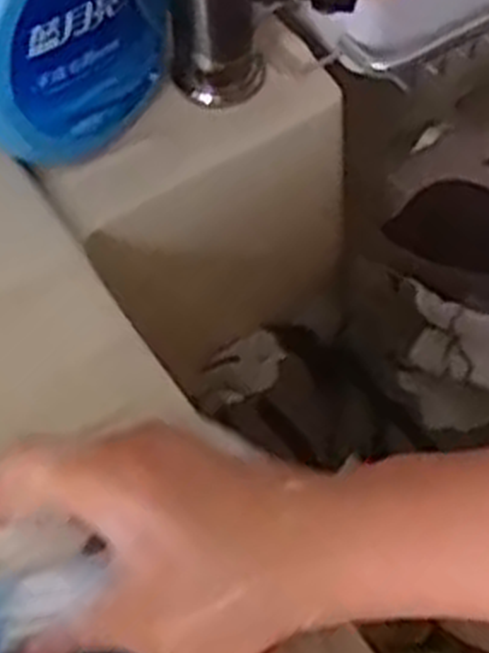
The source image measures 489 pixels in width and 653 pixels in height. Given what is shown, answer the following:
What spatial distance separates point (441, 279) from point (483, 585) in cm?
28.1

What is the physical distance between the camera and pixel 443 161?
0.594 m

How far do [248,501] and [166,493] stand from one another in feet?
0.088

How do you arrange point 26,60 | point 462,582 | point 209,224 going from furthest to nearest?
point 209,224 → point 26,60 → point 462,582

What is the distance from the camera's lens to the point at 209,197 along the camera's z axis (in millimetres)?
566

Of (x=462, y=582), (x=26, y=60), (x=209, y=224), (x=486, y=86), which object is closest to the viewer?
(x=462, y=582)

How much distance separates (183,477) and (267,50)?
269 millimetres

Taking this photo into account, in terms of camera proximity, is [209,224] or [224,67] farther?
[209,224]

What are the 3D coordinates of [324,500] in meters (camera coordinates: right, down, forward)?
(0.026, 0.055, 0.357)

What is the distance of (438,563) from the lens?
1.120 ft

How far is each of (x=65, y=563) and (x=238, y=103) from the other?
258mm

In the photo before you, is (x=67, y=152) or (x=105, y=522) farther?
(x=67, y=152)

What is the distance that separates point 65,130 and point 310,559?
0.229 meters

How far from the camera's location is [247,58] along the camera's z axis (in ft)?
1.699

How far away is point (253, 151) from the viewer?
21.87 inches

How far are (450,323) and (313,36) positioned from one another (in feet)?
0.553

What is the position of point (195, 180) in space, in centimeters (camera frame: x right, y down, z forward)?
(-2.5, -7.4, 55.6)

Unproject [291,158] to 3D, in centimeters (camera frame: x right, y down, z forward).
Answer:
(2.4, -8.7, 56.6)

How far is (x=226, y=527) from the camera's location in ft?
1.182

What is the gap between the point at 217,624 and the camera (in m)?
0.363

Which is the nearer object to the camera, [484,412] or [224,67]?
[224,67]

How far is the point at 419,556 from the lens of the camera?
343 millimetres

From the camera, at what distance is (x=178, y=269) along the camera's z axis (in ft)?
1.951
